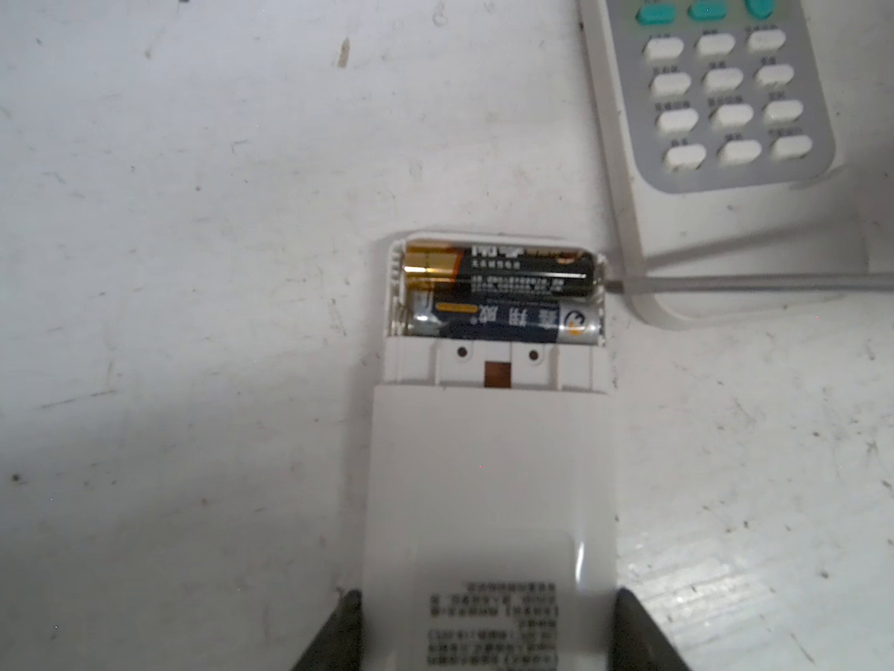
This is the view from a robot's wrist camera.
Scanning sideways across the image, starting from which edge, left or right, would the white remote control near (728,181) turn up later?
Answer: left
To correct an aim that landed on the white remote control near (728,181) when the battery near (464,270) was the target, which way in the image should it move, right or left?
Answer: left
